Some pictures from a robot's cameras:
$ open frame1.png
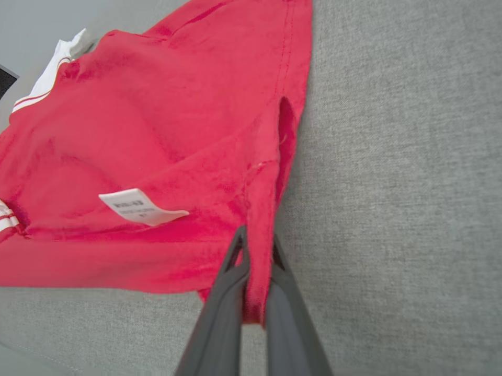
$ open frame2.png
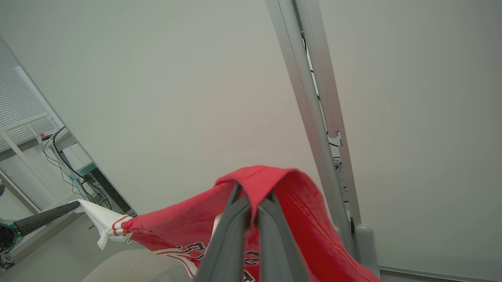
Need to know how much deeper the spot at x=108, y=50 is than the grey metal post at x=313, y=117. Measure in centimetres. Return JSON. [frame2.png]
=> {"estimate_cm": 10.5}
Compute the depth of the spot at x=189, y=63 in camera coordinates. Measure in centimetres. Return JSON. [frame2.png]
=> {"estimate_cm": 41.9}
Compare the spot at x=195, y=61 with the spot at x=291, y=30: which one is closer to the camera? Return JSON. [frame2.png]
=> {"estimate": "spot at x=291, y=30"}
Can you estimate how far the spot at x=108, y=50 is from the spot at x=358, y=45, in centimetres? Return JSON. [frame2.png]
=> {"estimate_cm": 55.3}
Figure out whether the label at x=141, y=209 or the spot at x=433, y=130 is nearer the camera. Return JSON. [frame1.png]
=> {"estimate": "spot at x=433, y=130"}
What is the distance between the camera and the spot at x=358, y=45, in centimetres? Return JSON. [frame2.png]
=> {"estimate_cm": 28.4}
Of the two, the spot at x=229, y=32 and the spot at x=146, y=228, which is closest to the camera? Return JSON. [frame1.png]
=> {"estimate": "spot at x=146, y=228"}
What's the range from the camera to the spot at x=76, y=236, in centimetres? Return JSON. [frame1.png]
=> {"estimate_cm": 18.8}
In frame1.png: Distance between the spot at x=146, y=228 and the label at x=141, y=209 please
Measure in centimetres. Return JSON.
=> {"estimate_cm": 1.7}
